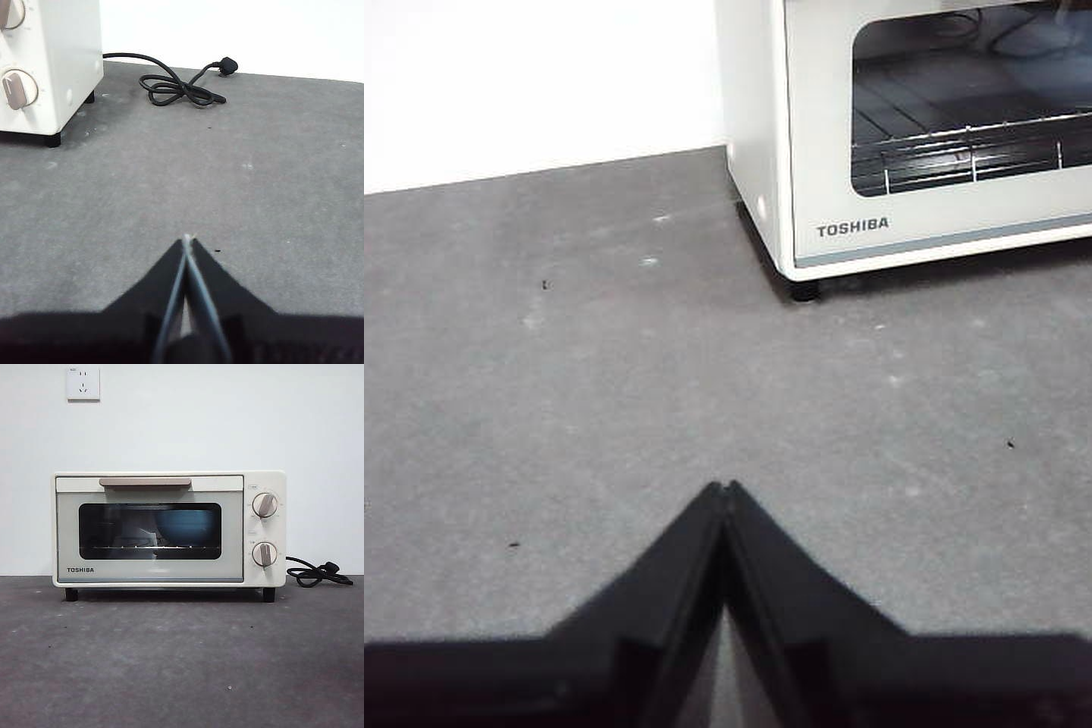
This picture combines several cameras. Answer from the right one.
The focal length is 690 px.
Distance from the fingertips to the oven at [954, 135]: 320 millimetres.
